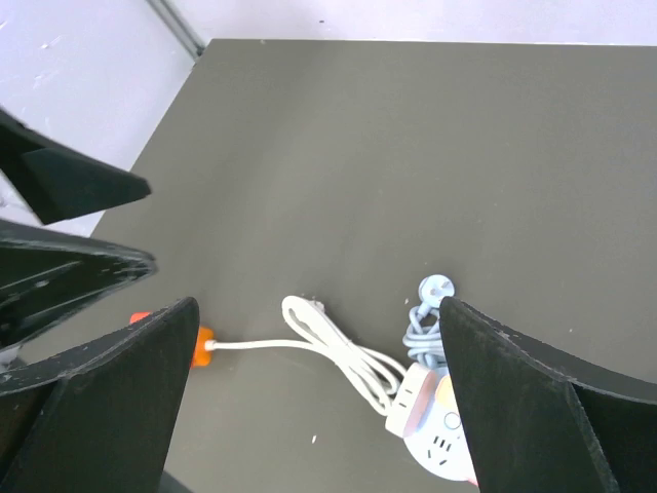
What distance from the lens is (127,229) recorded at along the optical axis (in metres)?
0.697

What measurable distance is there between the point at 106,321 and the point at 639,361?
2.260 ft

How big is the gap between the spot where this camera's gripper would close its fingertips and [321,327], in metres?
0.319

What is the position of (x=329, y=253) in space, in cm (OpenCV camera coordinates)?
(0.1, 0.4, 53.5)

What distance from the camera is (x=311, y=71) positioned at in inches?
27.22

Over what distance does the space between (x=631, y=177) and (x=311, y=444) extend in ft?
1.509

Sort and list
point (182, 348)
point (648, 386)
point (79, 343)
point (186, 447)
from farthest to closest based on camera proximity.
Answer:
point (79, 343) > point (186, 447) > point (182, 348) > point (648, 386)

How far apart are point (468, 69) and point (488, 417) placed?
1.904ft

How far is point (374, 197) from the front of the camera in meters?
0.544

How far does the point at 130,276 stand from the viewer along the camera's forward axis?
215mm

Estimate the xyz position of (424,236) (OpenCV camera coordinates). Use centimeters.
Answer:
(11.8, -1.6, 49.6)

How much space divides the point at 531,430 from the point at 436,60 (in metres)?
0.623

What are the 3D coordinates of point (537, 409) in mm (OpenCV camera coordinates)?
(42, 32, 81)

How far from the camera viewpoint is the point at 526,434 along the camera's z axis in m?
0.085

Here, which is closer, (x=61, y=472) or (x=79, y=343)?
(x=61, y=472)

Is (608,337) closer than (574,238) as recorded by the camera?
Yes

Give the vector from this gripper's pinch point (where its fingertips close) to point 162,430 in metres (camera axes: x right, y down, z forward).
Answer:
(-0.045, 0.033, -0.033)

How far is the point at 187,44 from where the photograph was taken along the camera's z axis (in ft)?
2.853

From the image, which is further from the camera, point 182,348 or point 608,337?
point 608,337

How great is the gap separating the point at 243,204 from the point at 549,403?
0.581 metres

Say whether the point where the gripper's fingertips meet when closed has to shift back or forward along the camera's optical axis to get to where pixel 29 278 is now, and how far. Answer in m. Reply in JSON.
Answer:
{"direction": "forward", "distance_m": 0.042}

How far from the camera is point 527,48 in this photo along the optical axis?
0.552 m

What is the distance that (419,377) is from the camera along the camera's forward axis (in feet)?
1.157

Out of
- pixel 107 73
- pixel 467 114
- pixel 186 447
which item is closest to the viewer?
pixel 186 447

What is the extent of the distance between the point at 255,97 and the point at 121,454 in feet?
2.317

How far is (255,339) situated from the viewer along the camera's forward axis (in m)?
0.522

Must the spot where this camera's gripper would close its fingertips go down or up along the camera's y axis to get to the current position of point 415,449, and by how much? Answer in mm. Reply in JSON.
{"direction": "down", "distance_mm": 170}
